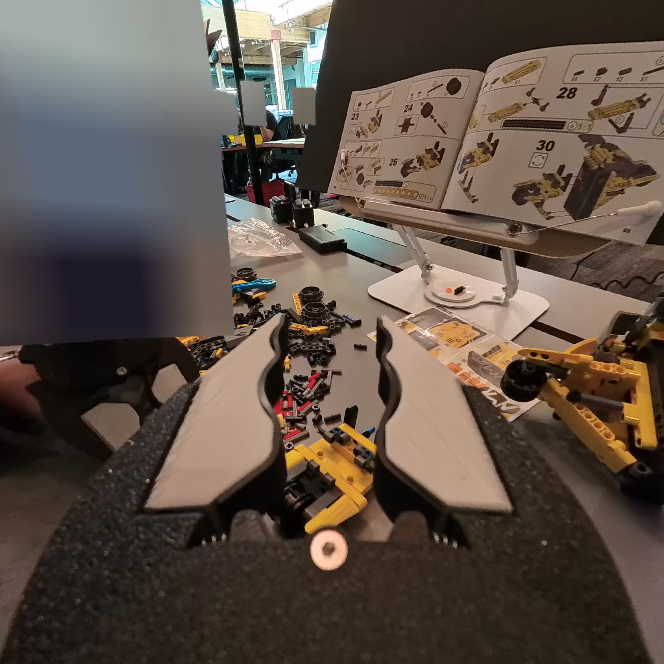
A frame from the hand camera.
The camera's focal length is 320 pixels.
Depth-wise, the white book stand located at (457, 297) exceeds the sticker sheet located at (461, 351) by 3.5 inches.
The camera sees the open instruction booklet located at (531, 133) at a depth of 10.9 inches.
As far as I can tell, the point at (394, 30) is 15.1 inches from the camera.
Between the point at (262, 266) and the point at (613, 139), the one more in the foreground is the point at (613, 139).
Seen from the camera, the point at (482, 19) lies at a depth of 12.3 inches.
The estimated depth of the point at (454, 60) from the camera is 13.1 inches.
